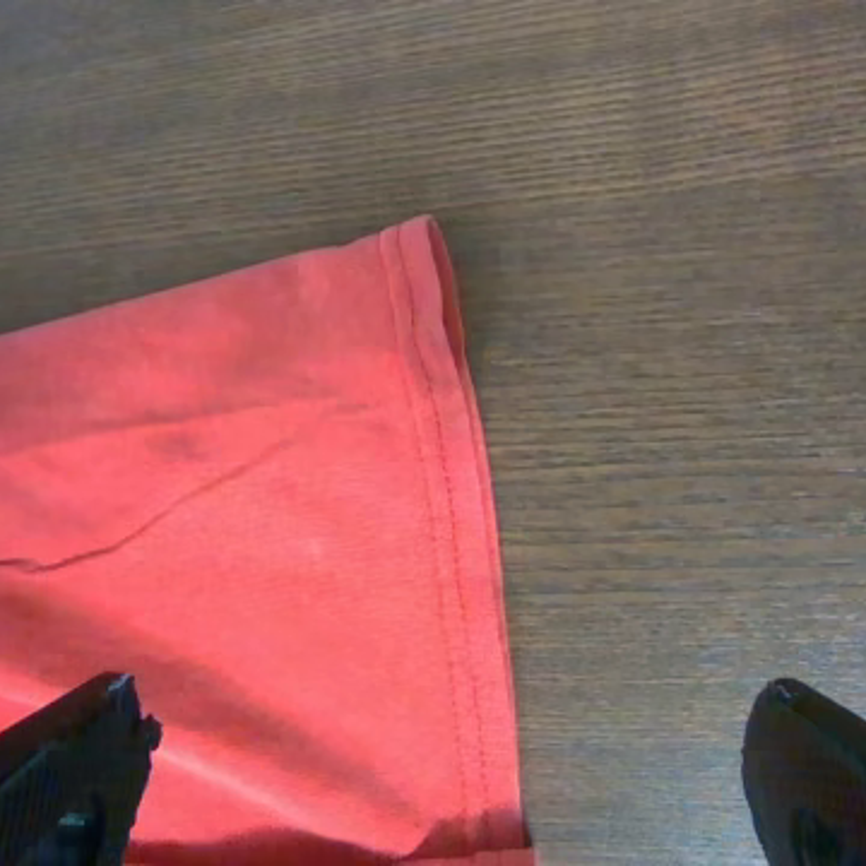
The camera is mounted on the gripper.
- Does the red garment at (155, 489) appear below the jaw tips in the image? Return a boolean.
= false
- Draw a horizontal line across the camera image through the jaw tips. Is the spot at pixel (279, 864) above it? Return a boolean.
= false
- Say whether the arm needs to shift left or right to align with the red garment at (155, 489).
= left
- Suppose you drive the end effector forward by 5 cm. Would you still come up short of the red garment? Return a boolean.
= true
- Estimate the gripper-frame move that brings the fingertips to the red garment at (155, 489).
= left by 8.1 cm, down by 3.3 cm and forward by 11.8 cm
